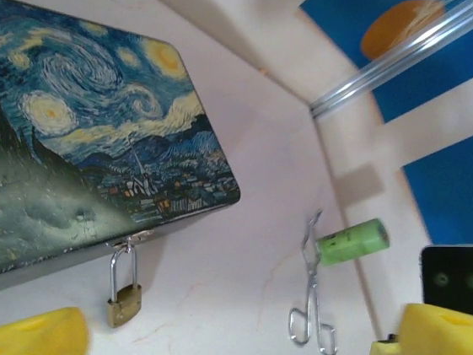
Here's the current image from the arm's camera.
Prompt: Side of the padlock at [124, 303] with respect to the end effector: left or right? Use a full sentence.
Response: Horizontally, the padlock at [124, 303] is offset from the gripper to the left.

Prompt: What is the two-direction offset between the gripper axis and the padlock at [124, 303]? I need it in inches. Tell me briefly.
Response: It's 3.6 in to the left and 4.5 in down.

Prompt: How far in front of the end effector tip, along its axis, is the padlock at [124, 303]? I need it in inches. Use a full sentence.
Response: The remaining forward travel before the fingers are even with the padlock at [124, 303] is 5.1 in.

